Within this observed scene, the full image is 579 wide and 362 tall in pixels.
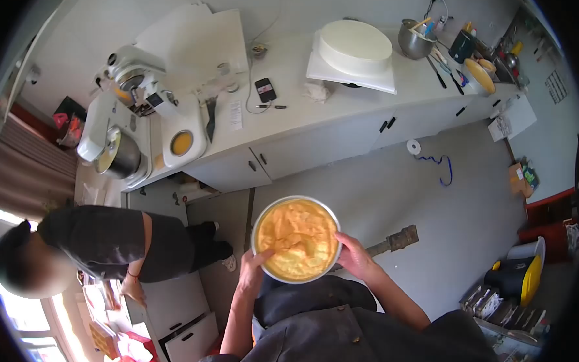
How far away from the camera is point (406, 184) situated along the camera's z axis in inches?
59.27

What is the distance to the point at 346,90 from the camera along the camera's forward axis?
85.8cm

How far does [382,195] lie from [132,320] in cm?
181.5

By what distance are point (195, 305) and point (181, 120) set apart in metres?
1.296

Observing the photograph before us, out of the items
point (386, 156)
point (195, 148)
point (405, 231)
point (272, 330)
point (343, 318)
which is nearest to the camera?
point (343, 318)

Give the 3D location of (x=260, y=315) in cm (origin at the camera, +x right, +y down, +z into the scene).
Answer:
(-7.8, 36.9, 45.8)

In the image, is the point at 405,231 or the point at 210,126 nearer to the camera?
the point at 210,126

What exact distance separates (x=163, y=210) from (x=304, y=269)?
122.3 cm

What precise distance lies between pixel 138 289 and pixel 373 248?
5.199 ft

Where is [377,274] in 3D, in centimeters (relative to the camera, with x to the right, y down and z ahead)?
(20.9, 21.9, 40.5)

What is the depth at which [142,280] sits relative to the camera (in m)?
0.546

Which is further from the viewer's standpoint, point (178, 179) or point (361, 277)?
point (178, 179)

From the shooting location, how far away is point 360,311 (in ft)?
0.938

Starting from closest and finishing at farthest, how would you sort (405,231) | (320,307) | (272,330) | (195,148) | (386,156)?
(272,330)
(320,307)
(195,148)
(405,231)
(386,156)

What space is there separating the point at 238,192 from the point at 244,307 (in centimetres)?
126.4

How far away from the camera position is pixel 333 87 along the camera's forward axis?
81.6cm

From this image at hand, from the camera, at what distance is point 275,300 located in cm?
49.7

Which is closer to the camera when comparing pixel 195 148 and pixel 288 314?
pixel 288 314

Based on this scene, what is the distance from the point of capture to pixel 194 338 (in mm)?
817

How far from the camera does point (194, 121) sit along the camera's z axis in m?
0.831

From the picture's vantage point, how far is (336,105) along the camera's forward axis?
861 millimetres

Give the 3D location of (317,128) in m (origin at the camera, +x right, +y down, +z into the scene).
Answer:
(0.140, -0.255, 0.956)

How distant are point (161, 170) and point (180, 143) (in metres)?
0.174
